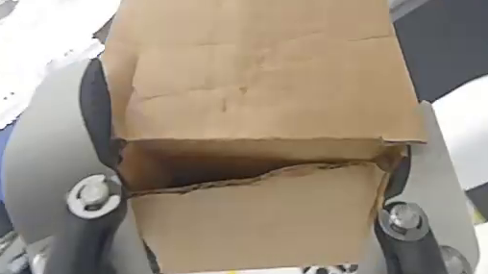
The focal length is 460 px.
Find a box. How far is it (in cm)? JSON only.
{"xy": [263, 98], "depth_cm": 11.1}
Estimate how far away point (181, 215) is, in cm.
11.4
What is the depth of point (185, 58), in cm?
12.1
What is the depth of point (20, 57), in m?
8.168
